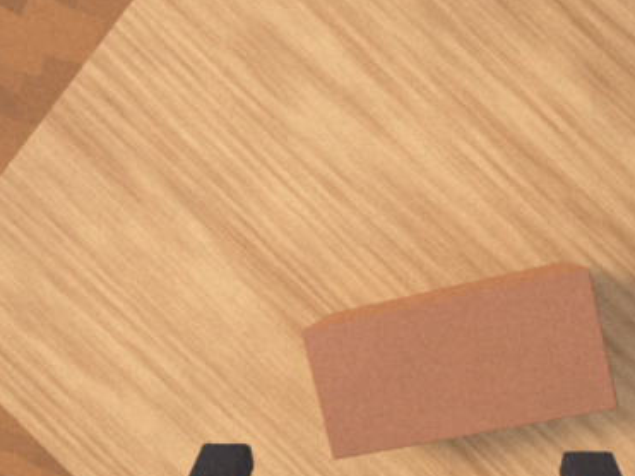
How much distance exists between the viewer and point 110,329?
0.302 metres

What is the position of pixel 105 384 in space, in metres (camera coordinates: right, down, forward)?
(-0.116, 0.083, 0.304)

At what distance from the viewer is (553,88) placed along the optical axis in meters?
0.236

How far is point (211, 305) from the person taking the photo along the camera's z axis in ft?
0.937

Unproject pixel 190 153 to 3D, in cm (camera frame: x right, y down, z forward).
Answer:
(-6.3, -4.3, 28.7)

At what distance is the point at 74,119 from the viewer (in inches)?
12.00

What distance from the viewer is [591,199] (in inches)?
9.13

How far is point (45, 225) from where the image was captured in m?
0.311

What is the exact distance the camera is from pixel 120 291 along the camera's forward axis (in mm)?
300

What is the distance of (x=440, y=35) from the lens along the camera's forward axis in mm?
251
